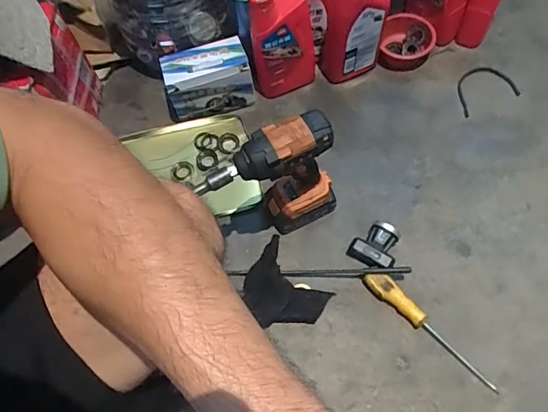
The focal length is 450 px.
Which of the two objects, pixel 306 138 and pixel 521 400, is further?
pixel 521 400

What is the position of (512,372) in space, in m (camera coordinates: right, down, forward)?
(0.362, 0.252, 0.679)

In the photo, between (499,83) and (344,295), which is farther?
(499,83)

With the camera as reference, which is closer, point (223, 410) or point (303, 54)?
point (223, 410)

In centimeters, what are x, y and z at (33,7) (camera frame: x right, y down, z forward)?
(-37.9, -31.4, 70.7)

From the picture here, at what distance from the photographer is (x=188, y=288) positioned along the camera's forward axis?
0.242 m

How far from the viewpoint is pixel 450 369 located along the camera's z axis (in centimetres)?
68.7

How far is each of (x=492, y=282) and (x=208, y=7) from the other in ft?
2.293

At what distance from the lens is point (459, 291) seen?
28.97 inches

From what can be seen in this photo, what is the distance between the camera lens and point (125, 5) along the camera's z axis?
85.8cm

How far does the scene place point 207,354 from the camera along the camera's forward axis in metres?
0.231

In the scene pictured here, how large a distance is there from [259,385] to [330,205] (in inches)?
22.29

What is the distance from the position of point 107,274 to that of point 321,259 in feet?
1.812

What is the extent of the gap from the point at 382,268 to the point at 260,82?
43.7cm

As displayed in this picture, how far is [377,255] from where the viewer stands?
0.729m

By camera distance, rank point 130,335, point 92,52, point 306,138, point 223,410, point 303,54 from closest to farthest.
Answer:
point 223,410
point 130,335
point 306,138
point 303,54
point 92,52

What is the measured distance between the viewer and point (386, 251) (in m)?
0.755

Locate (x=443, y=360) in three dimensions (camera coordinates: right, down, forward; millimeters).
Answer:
(262, 238, 693)

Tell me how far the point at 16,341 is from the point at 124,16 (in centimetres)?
75.7

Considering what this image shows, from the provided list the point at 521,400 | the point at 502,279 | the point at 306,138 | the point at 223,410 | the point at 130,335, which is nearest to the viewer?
the point at 223,410

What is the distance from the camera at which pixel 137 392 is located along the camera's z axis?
0.382 meters

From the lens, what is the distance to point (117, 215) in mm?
242

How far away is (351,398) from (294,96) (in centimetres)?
58.1
